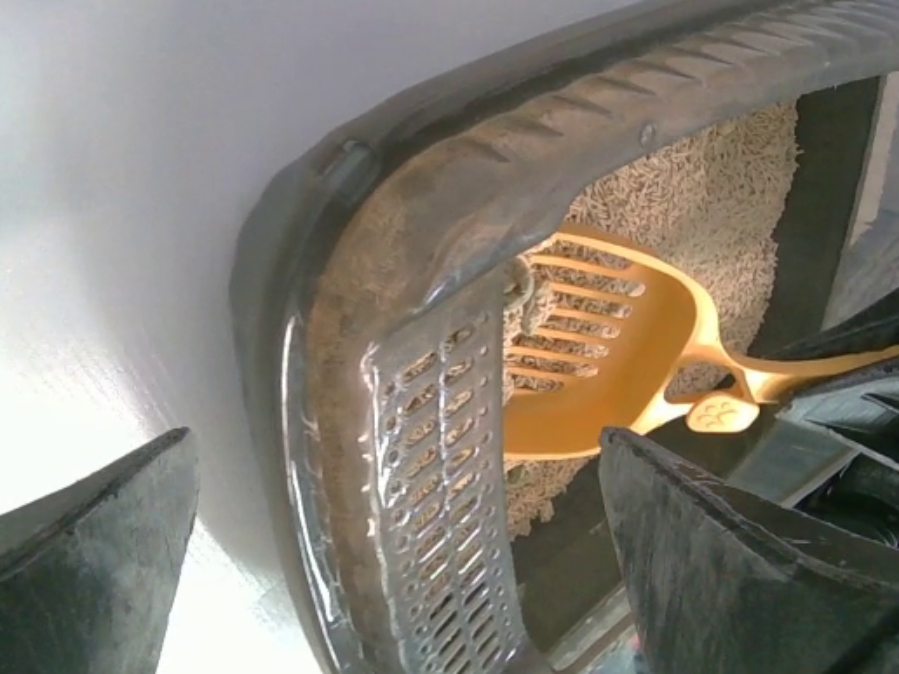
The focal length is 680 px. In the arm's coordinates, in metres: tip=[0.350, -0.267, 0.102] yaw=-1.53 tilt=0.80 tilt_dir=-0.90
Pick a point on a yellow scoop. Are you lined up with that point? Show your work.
Yellow scoop: at (652, 323)
Going straight down, the gripper lands at: (339, 407)
Gap right in the image: about 0.154 m
Gap up in the image: about -0.021 m, after correcting for the viewing angle (in raw pixels, the point is above the landing spot)
Image right, in the arm's axes = (cos(yaw), sin(yaw)) = (cos(-1.53), sin(-1.53)) = (0.041, -0.999)
Image up, in the arm's axes = (-sin(yaw), cos(yaw)) = (0.999, 0.041)
Move = gap right * image right + gap up * image up = 0.154 * (0.041, -0.999) + (-0.021) * (0.999, 0.041) = (-0.015, -0.155) m
Target = tip + move = (0.350, -0.267) + (-0.015, -0.155) = (0.335, -0.422) m
Distance to move = sqrt((-0.015)^2 + (-0.155)^2) = 0.156 m
Lined up (within 0.02 m)? 0.156 >= 0.02, so no
